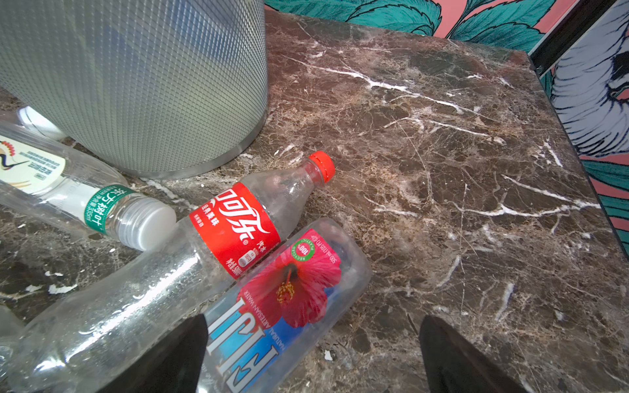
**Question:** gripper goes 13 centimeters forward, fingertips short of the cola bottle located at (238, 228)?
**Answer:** No

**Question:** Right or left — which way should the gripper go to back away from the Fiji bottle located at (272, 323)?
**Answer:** right

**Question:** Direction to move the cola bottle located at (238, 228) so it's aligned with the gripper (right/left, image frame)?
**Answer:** right

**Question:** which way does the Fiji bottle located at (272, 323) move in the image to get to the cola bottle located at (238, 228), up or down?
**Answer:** up

